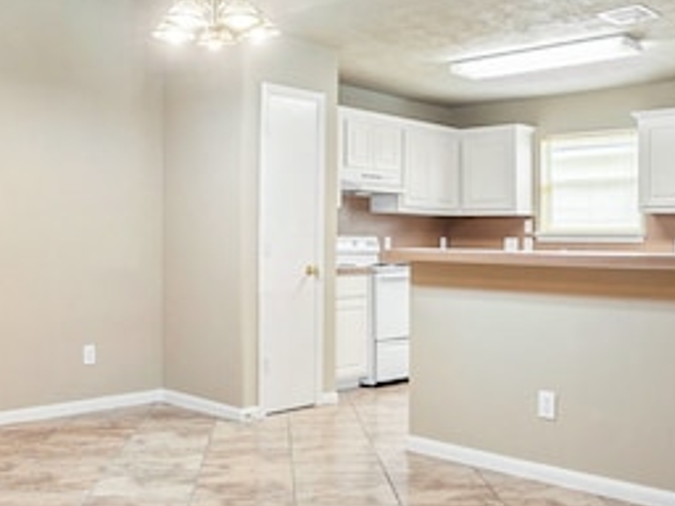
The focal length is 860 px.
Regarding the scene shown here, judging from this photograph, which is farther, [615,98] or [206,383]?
[615,98]

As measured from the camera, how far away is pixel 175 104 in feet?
18.6

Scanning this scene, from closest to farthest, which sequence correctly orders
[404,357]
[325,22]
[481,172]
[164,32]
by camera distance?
1. [164,32]
2. [325,22]
3. [404,357]
4. [481,172]

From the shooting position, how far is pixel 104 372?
541cm

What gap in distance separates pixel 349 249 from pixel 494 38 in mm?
2071

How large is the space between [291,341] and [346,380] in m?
1.07

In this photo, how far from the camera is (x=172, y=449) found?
14.7 ft

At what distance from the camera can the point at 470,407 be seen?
440cm

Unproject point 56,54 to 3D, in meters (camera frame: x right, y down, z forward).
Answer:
(-1.75, -1.24, 5.14)

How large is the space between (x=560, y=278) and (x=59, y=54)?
3.23 m

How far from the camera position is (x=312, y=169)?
5.71 metres

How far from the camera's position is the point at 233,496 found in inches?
146

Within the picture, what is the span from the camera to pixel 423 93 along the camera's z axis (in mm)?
7977

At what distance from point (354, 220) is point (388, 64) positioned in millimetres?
1664

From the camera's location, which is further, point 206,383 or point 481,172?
point 481,172

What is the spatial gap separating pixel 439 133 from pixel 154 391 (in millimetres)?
3920

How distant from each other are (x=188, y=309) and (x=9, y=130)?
1.62m

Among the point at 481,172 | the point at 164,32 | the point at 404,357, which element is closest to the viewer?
the point at 164,32

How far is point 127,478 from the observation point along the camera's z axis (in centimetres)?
392

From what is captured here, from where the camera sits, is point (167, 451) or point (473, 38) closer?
point (167, 451)

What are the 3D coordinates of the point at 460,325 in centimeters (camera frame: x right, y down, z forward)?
(60, 37, 445)

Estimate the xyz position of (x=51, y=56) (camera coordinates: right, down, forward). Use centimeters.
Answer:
(-177, -121, 511)

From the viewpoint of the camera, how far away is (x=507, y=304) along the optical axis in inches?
168
